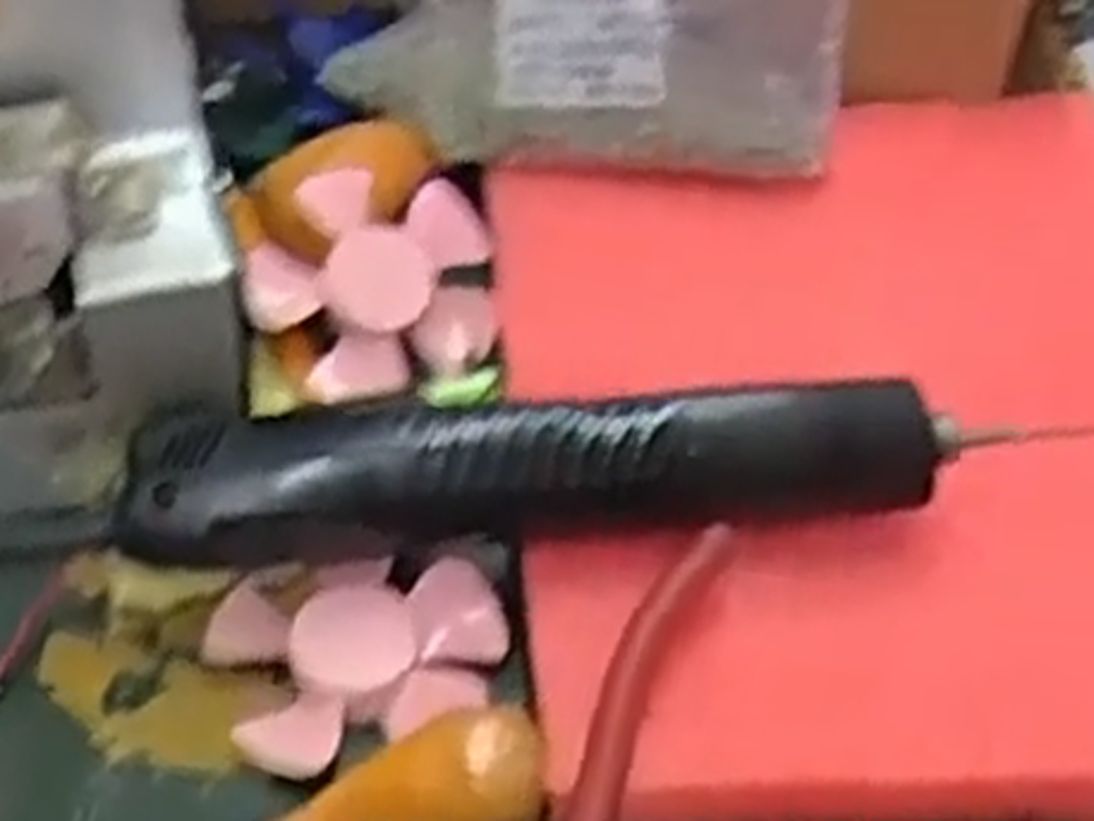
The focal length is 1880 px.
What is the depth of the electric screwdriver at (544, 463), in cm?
47.8
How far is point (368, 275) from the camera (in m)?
0.549
